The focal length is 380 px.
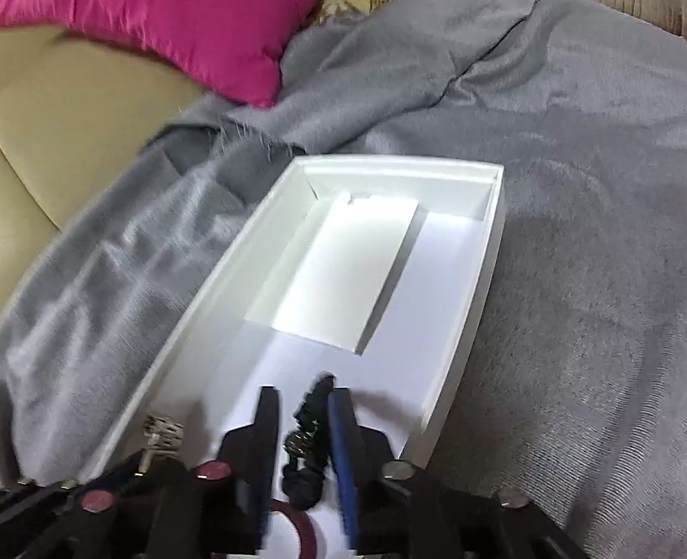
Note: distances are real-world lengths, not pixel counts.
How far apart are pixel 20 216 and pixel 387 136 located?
1.230 ft

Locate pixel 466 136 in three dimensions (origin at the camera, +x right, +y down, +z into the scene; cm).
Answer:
(10.4, -11.7, 28.8)

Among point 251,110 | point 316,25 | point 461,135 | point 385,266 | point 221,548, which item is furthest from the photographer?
point 316,25

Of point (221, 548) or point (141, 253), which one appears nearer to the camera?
point (221, 548)

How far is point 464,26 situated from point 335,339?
0.375 m

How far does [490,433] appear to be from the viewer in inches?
5.92

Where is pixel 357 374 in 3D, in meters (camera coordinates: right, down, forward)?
(0.007, 0.046, 0.180)

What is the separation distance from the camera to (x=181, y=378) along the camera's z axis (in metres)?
0.186

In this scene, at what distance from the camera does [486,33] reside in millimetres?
340

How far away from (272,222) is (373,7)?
35.9 cm

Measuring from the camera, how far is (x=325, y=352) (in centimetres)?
19.3

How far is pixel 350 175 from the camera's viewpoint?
22.9cm

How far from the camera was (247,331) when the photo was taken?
0.215m

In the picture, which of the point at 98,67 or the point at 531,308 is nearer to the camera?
the point at 531,308

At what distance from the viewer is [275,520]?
0.472 ft

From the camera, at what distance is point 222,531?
61 millimetres

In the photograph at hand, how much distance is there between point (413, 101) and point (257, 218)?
22.3 centimetres

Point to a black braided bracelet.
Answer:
(307,449)
